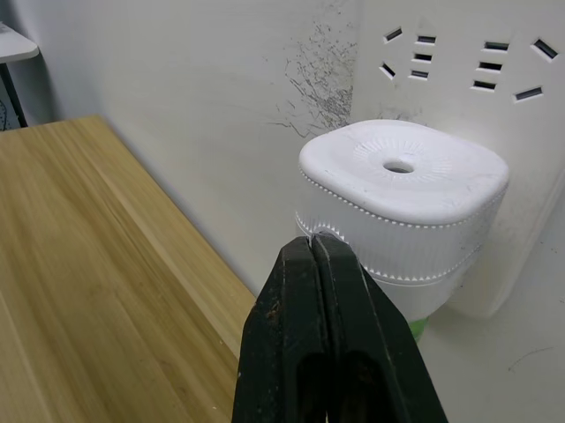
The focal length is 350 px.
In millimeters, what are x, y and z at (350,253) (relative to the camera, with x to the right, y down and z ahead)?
(15, 9, 76)

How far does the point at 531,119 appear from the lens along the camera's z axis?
10.7cm

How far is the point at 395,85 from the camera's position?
13.6cm

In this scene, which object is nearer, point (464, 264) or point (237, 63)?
point (464, 264)

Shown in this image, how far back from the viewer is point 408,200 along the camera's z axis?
0.086 metres

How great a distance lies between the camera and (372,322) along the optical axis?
6.3cm

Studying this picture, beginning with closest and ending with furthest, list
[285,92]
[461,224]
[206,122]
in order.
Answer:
1. [461,224]
2. [285,92]
3. [206,122]

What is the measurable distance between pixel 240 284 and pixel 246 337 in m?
0.318

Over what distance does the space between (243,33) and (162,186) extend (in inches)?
11.35

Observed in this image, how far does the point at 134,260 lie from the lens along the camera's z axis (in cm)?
38.1

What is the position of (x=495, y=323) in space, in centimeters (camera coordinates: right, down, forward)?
(9.8, 5.2, 15.5)

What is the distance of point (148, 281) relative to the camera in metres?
0.363

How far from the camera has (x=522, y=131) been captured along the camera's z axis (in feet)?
0.360

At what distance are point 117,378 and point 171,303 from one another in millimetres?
80

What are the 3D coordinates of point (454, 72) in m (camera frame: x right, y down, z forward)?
(0.061, -0.049, 0.119)

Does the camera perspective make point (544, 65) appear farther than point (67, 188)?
No

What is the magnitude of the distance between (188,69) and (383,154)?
0.827 feet

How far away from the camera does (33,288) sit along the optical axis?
340 mm

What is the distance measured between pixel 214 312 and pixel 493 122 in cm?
30.3

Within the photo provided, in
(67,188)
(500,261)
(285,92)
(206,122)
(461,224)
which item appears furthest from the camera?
(67,188)

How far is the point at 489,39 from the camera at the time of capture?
108 millimetres

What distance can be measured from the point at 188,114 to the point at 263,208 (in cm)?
13.2

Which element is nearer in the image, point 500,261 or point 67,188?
point 500,261
